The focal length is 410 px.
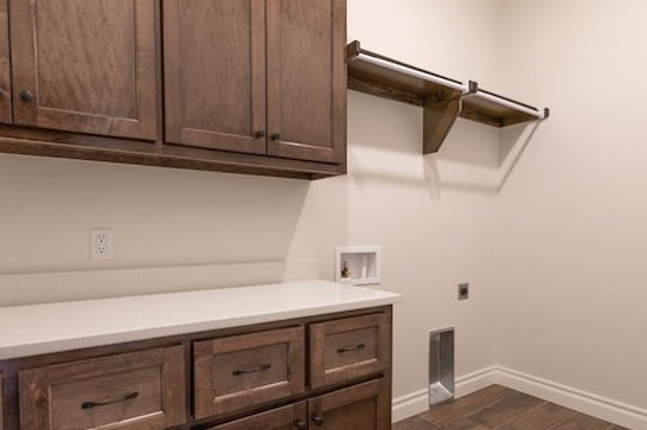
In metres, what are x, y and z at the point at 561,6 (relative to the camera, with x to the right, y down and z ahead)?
(1.51, -1.31, 2.65)

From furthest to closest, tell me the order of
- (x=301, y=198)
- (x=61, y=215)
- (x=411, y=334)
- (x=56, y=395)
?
(x=411, y=334) → (x=301, y=198) → (x=61, y=215) → (x=56, y=395)

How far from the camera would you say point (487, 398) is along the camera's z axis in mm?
2602

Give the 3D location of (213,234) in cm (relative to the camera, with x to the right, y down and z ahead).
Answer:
(-47, 9, 179)

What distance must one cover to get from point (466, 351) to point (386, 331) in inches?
57.1

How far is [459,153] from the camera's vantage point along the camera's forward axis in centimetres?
271

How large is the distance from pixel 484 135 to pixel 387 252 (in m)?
1.20

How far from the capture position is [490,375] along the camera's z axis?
2.83m

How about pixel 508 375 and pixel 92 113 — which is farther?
pixel 508 375

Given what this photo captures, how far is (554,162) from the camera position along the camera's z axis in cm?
263

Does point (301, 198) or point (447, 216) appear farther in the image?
point (447, 216)

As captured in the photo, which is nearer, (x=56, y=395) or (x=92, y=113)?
(x=56, y=395)

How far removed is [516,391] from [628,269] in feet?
3.61

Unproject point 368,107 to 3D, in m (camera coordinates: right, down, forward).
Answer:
(0.25, -0.57, 2.25)

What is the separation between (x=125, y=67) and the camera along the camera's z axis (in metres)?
1.32

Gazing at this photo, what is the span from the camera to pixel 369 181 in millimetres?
2266

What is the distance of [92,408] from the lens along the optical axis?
1.01 m

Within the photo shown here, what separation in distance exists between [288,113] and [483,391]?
2310 mm

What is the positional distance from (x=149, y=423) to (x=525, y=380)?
2533mm

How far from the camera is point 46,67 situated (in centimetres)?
120

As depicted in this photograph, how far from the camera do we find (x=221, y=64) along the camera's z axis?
4.87 ft

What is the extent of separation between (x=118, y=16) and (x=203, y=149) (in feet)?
1.47

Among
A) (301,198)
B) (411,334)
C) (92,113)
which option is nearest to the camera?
(92,113)
